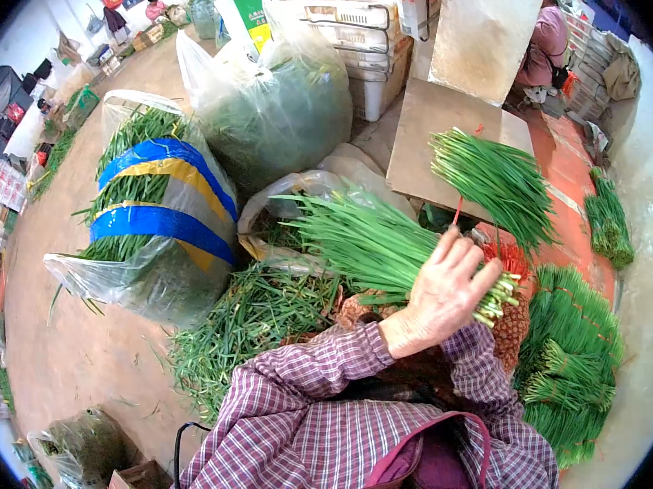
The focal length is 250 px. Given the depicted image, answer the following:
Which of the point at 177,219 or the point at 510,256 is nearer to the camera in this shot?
the point at 177,219

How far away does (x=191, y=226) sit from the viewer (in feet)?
1.68

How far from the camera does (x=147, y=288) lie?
439 mm

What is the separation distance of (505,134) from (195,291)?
0.96m

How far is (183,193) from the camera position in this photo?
471 mm

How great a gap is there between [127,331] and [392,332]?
3.780 feet

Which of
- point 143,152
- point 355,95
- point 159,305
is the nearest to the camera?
point 143,152

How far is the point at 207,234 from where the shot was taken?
589 millimetres

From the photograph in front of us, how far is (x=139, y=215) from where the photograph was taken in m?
0.40

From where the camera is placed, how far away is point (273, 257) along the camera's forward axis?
0.75 m

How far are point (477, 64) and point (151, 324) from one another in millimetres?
1504

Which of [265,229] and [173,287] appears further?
[265,229]

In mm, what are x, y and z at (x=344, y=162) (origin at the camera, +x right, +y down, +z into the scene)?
(61, -284, 839)

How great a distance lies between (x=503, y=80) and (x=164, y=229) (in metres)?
0.99

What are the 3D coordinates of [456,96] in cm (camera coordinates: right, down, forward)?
(40.8, -46.4, 60.7)

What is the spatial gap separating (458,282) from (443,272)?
0.02 meters

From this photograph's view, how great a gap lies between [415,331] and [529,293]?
2.819 feet

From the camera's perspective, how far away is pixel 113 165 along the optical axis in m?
0.44

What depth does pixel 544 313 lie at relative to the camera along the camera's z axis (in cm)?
63.4

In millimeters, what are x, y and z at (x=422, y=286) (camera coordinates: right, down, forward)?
(103, 45, 253)

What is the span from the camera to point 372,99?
36.42 inches

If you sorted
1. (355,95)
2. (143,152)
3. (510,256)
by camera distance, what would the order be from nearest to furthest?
(143,152), (510,256), (355,95)
